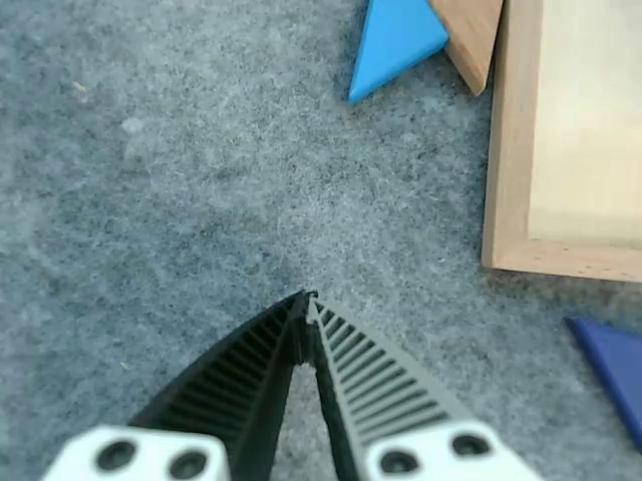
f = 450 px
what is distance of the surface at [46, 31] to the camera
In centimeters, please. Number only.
13.5
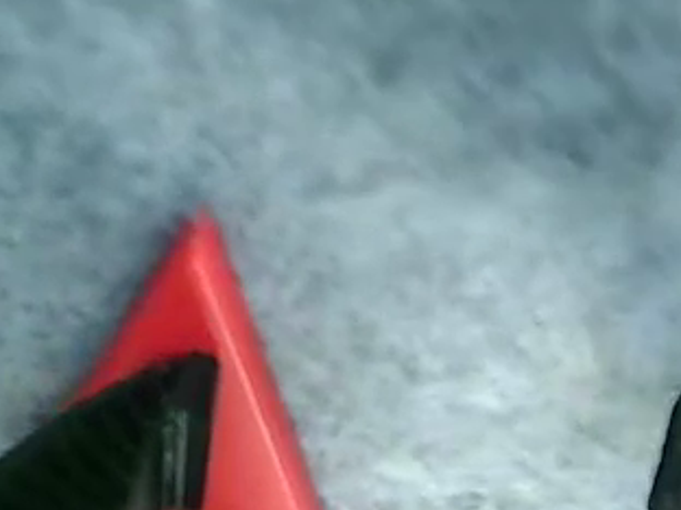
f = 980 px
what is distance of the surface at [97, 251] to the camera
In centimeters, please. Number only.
11.6
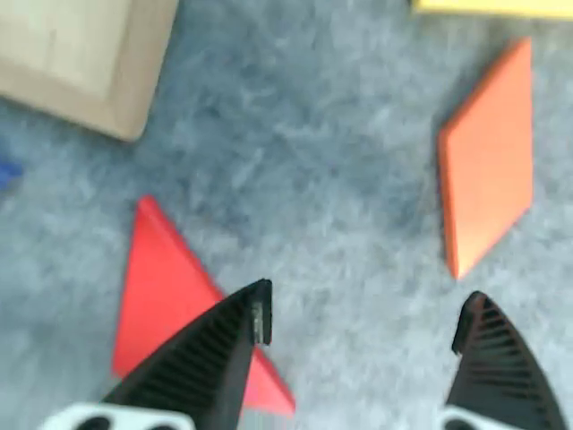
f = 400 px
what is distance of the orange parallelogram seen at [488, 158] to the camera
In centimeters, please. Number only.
12.4
